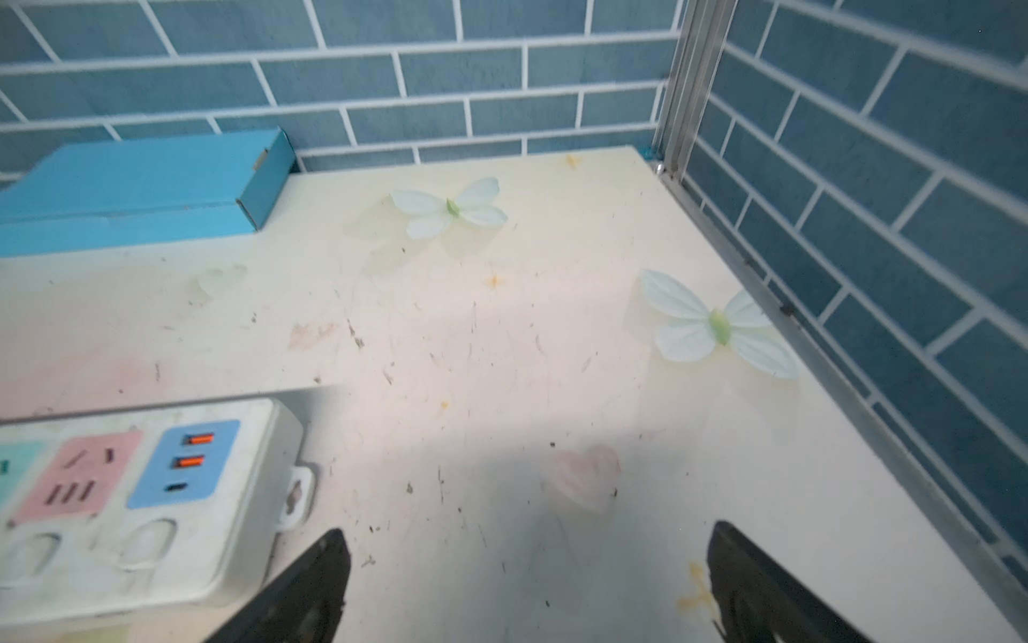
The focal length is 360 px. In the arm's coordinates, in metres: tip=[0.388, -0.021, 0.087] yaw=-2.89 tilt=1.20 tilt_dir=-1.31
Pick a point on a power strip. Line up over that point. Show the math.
Power strip: pixel (144, 514)
Spot straight below the gripper: (522, 596)
Error right in the picture ≈ -0.153 m
Error up in the picture ≈ 0.019 m
Picture right, in the arm's axes = (cos(yaw), sin(yaw)) = (cos(-2.89), sin(-2.89)) = (-0.969, -0.249)
Picture up, in the arm's axes = (-sin(yaw), cos(yaw)) = (0.249, -0.969)
Move = error right × picture right + error up × picture up = -0.153 × (-0.969, -0.249) + 0.019 × (0.249, -0.969) = (0.153, 0.020) m
Target = tip + move = (0.388, -0.021) + (0.153, 0.020) = (0.541, -0.001) m
Length of the move = √(0.153² + 0.020²) = 0.154 m
Already lined up (within 0.02 m)? 0.154 ≥ 0.02, so no
